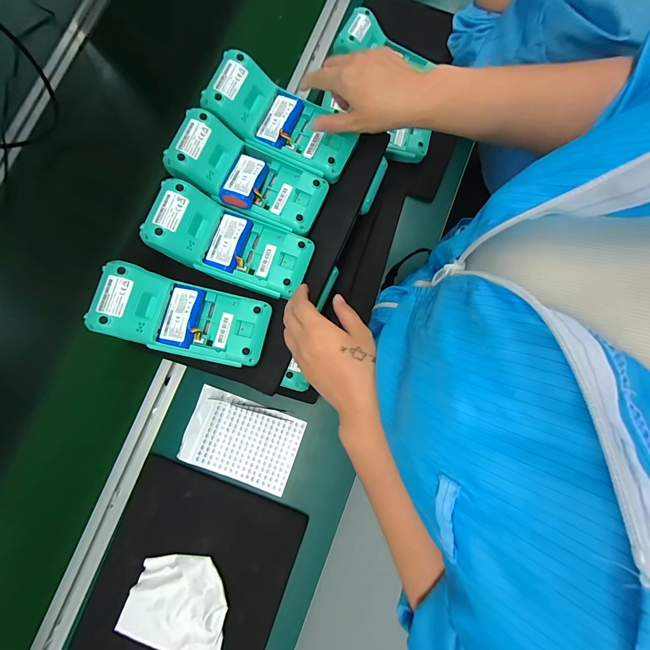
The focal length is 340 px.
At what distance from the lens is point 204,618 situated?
442mm

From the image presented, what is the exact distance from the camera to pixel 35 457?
3.370ft

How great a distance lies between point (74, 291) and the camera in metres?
1.216

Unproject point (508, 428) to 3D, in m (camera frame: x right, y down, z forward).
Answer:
(0.085, 0.048, 0.158)

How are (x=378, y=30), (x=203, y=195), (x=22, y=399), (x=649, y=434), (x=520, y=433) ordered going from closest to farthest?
1. (x=649, y=434)
2. (x=520, y=433)
3. (x=203, y=195)
4. (x=378, y=30)
5. (x=22, y=399)

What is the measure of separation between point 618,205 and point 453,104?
0.246m

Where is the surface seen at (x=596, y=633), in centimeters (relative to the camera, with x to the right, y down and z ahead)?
(9.9, 11.3, 12.5)

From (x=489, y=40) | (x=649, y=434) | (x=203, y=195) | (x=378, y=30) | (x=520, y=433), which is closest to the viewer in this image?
(x=649, y=434)

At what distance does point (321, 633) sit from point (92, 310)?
217.3cm

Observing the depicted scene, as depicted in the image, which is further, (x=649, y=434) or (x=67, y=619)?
(x=67, y=619)

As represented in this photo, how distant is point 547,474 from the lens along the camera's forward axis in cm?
14.4

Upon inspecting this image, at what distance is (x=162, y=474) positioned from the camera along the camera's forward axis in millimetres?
493

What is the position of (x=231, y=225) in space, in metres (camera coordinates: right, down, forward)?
(-0.106, -0.113, 0.387)

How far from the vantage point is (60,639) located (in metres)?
0.470

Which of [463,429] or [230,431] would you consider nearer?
[463,429]

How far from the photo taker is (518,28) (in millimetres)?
422

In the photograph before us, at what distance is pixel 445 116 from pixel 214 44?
1.146 metres

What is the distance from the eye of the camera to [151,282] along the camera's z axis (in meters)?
0.358

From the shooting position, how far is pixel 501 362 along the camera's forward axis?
0.164 metres

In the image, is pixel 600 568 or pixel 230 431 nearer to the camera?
pixel 600 568

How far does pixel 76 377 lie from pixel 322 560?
1.136 meters

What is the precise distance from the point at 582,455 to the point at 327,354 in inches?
7.37

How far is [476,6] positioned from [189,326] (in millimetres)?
584
